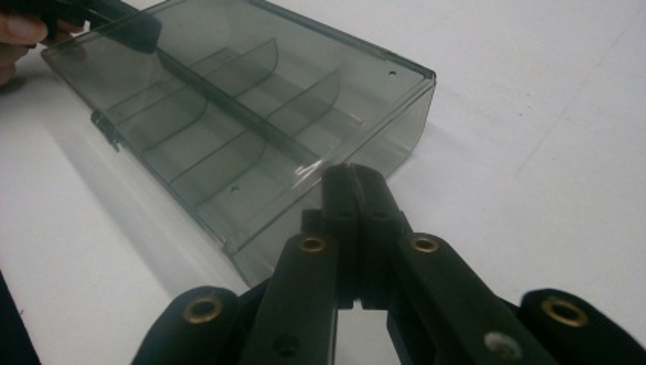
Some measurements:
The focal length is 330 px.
<question>Distance of pixel (x=342, y=222) from the lens? Reply in plain English.</question>
<answer>Pixel (x=342, y=222) sits about 0.080 metres away.</answer>
<question>Is pixel (x=139, y=241) at less than 0.07 metres from the camera?</question>
<answer>no</answer>
<question>What distance separates the box at (x=244, y=114) from the camera? Reply in plain English.</question>
<answer>Looks like 0.219 metres.</answer>
<question>What's the distance to pixel (x=498, y=107) from the camera position? Reply in plain English.</question>
<answer>Somewhere near 0.210 metres.</answer>
<question>Pixel (x=55, y=168) and pixel (x=392, y=272): which one is nearer to the camera? Reply in plain English.</question>
<answer>Looks like pixel (x=392, y=272).</answer>
<question>What is the depth value of pixel (x=93, y=329)? Reply in plain English.</question>
<answer>It's 0.136 metres away.</answer>
<question>What's the straight distance from the box at (x=244, y=114) over to pixel (x=204, y=157)? Reply in plain English.</question>
<answer>roughly 0.040 metres</answer>
